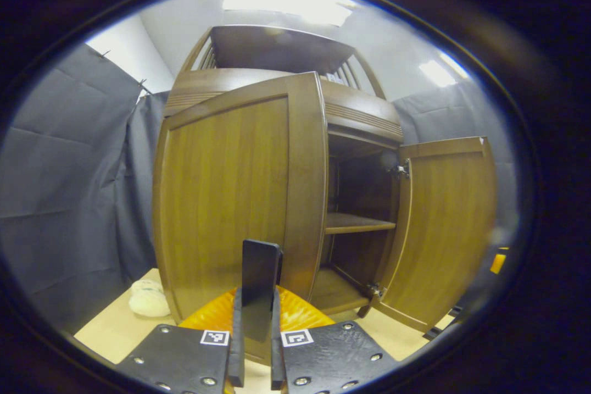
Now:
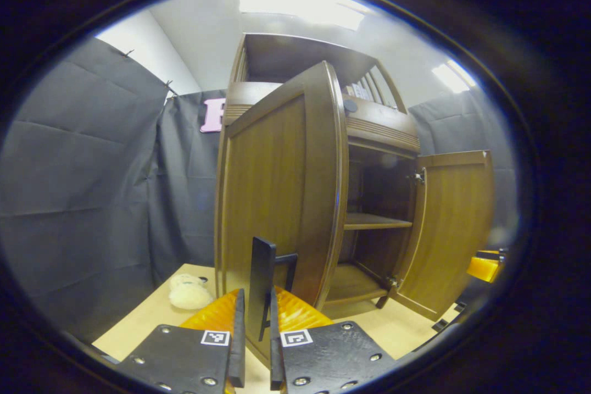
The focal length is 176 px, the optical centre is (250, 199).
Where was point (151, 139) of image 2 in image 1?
[120, 140]
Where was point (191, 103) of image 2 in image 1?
[162, 101]
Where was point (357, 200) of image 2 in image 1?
[334, 199]
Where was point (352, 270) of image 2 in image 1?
[331, 275]
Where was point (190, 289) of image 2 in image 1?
[149, 296]
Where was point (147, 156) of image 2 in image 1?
[115, 157]
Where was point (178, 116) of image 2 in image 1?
[149, 115]
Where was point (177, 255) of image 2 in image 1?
[147, 259]
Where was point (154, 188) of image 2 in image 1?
[121, 189]
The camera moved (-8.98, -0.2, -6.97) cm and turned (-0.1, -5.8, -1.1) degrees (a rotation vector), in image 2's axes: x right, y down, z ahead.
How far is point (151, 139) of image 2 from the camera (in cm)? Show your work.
Match in image 1: (120, 140)
Lens distortion: too large to triangulate
Depth by eye ≈ 119.7 cm
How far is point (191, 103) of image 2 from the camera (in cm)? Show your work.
Match in image 1: (162, 101)
Lens distortion: too large to triangulate
Depth by eye ≈ 129.1 cm
